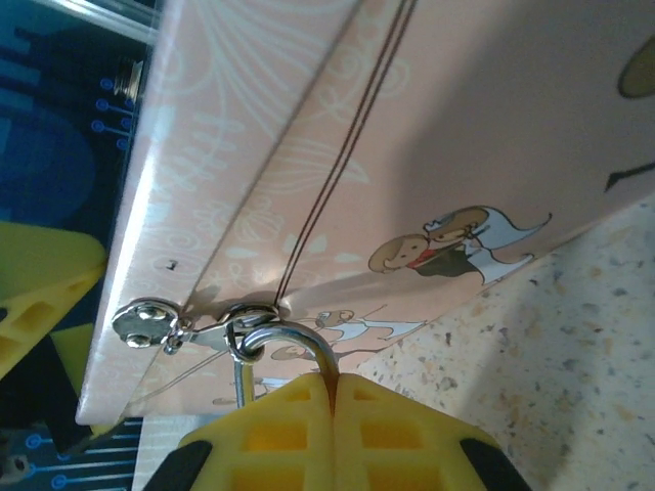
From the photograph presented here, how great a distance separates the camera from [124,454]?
23.42 inches

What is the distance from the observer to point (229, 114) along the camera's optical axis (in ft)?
0.16

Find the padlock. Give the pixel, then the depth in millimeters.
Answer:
[312,340], 91 millimeters

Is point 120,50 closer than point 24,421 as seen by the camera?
No

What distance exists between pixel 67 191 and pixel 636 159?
27.48 inches

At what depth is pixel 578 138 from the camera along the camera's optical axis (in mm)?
61

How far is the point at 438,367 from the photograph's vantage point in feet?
0.37

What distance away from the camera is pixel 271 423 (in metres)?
0.07

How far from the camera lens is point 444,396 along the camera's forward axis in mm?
109

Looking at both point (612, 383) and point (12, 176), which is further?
point (12, 176)

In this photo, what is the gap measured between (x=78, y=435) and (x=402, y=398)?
7.00 inches

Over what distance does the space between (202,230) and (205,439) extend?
0.112 ft

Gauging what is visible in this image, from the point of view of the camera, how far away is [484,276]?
97 mm

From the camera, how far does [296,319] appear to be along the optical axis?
0.10 metres

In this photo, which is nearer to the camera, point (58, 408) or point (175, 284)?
point (175, 284)

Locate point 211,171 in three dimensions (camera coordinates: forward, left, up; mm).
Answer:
(56, 16, 11)

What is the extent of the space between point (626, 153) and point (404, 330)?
7.4cm

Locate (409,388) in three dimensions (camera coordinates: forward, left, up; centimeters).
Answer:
(12.0, -2.4, -4.2)
